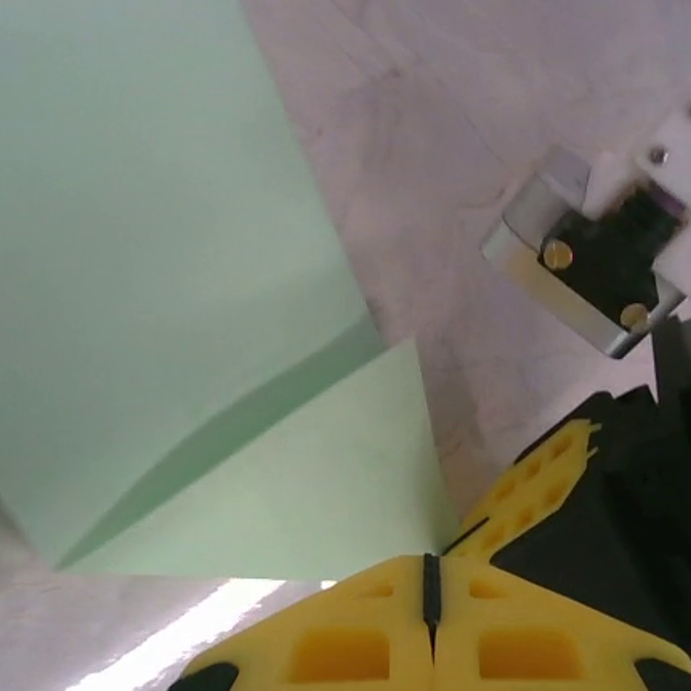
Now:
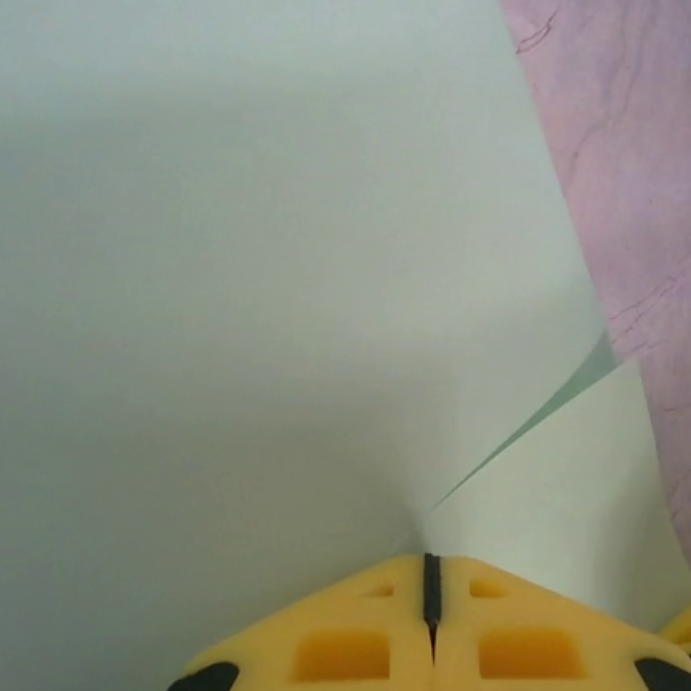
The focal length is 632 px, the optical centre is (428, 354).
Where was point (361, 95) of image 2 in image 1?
[196, 170]
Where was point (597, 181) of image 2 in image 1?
[364, 219]
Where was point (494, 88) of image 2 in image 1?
[284, 164]
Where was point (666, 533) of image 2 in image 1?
[449, 458]
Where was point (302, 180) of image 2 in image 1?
[161, 217]
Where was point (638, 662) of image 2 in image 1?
on the gripper
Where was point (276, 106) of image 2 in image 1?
[144, 177]
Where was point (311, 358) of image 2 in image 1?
[171, 317]
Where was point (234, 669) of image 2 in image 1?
on the gripper
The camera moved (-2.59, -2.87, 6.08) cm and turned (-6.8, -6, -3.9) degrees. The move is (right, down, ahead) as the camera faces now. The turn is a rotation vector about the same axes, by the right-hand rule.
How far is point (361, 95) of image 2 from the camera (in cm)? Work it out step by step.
Match in image 1: (196, 170)
Lens distortion: small
With the camera's turn undone = (196, 170) rotated by (6.8, 6, 3.9) degrees = (276, 79)
Disparity in x = 276 − 361 = -85 px
Pixels from centre = 276 − 428 = -152 px
Depth = (focal length × move right − pixels from centre × move ahead) ÷ disparity = (632 × (-2.59) − (-152) × 6.08) ÷ (-85) = (-1636.88 − (-924.16)) ÷ (-85) = -712.72 ÷ (-85) = 8.4 cm
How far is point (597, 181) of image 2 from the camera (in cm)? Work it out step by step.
Match in image 1: (364, 219)
Lens distortion: small
With the camera's turn undone = (364, 219) rotated by (6.8, 6, 3.9) degrees = (442, 137)
Disparity in x = 442 − 597 = -155 px
Pixels from centre = 442 − 428 = 14 px
Depth = (focal length × move right − pixels from centre × move ahead) ÷ disparity = (632 × (-2.59) − 14 × 6.08) ÷ (-155) = (-1636.88 − 85.12) ÷ (-155) = -1722 ÷ (-155) = 11.1 cm
